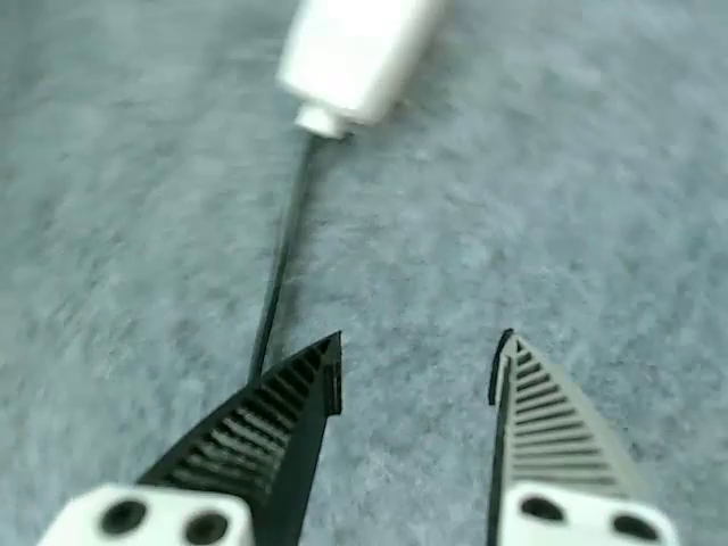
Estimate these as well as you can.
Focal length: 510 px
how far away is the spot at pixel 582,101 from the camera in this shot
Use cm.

14.5 cm

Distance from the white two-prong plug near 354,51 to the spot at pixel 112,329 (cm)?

13.2 cm

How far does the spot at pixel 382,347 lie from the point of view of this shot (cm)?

16.5 cm

